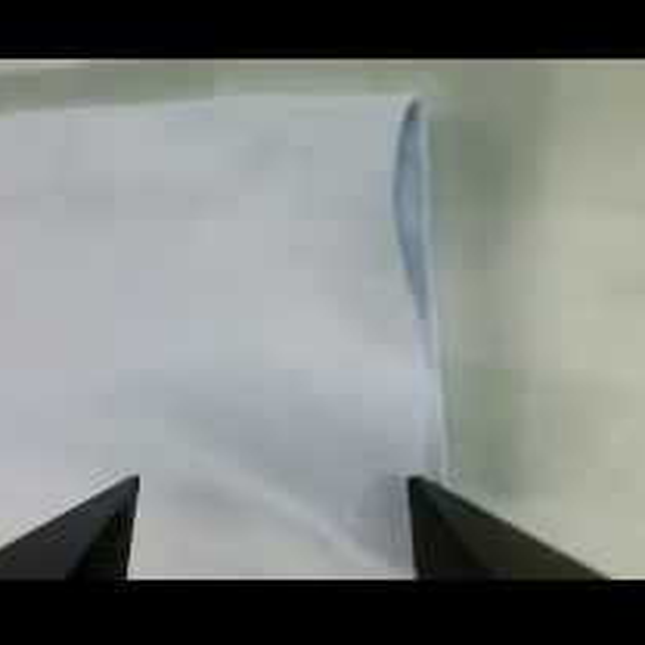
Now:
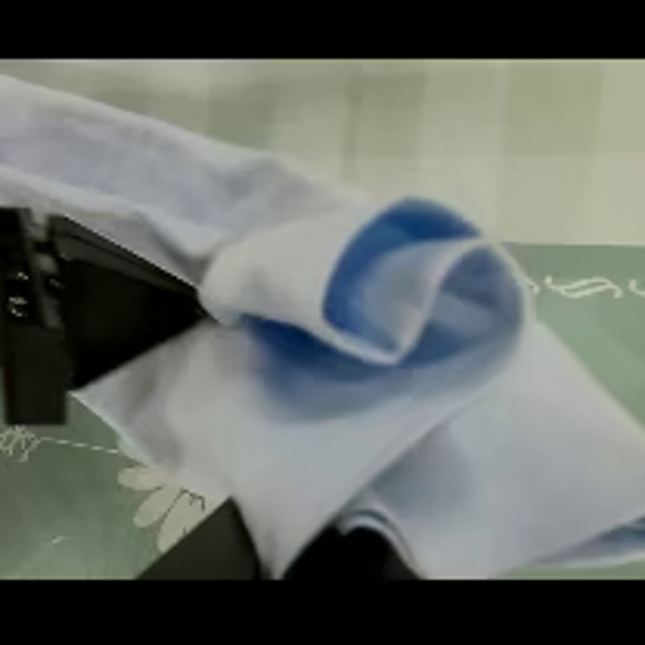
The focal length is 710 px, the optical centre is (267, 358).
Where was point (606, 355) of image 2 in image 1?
out of view
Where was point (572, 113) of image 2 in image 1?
[472, 436]
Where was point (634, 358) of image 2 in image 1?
out of view
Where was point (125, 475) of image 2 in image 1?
out of view
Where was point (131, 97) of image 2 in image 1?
out of view
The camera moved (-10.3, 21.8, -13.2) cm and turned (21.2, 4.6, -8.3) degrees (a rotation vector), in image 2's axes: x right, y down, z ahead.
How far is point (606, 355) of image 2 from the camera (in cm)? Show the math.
In image 1: out of view, so can't triangulate
Depth ≈ 32.9 cm
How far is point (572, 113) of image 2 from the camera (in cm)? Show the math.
In image 1: (472, 436)
Lens distortion: small
Corrected for the turn = (472, 436) rotated by (-21.2, -4.6, 8.3) degrees = (398, 751)
Parallax in y = 751 − 113 = 638 px
Pixels from centre = 751 − 358 = 393 px
Depth = (focal length × move down − pixels from centre × move ahead) / parallax = (710 × 21.8 − 393 × (-13.2)) / 638 = (15478 − (-5187.6)) / 638 = 20665.6 / 638 = 32.4 cm
